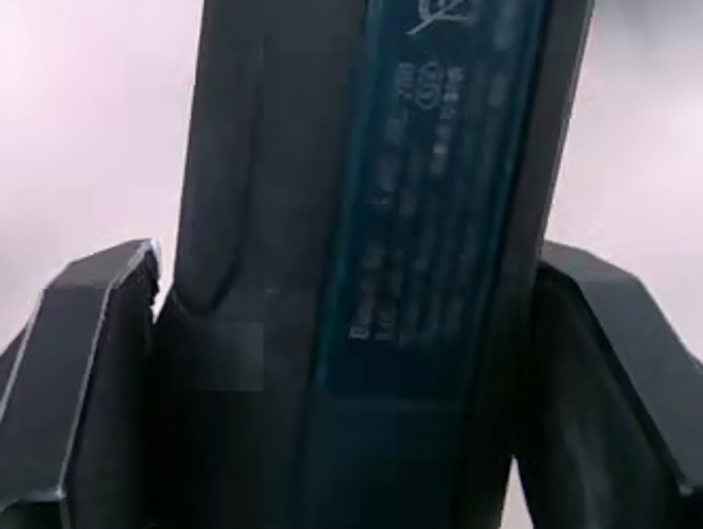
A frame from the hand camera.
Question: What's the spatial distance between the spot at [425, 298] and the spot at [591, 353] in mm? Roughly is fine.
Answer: The distance of the spot at [425, 298] from the spot at [591, 353] is about 14mm.

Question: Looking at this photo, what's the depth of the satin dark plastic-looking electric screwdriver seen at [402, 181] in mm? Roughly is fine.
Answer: The camera is separated from the satin dark plastic-looking electric screwdriver seen at [402, 181] by 67mm.

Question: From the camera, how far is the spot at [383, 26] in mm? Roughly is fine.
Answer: The spot at [383, 26] is at a depth of 64mm.

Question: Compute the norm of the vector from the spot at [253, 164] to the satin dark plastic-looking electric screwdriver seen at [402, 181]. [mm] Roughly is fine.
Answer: The segment joining the spot at [253, 164] and the satin dark plastic-looking electric screwdriver seen at [402, 181] has a length of 13mm.

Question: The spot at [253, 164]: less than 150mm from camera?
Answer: yes

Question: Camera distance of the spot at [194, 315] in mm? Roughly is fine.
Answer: The distance between the lens and the spot at [194, 315] is 74mm.

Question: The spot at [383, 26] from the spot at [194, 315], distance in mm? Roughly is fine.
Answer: A straight line from the spot at [383, 26] to the spot at [194, 315] would be 30mm long.

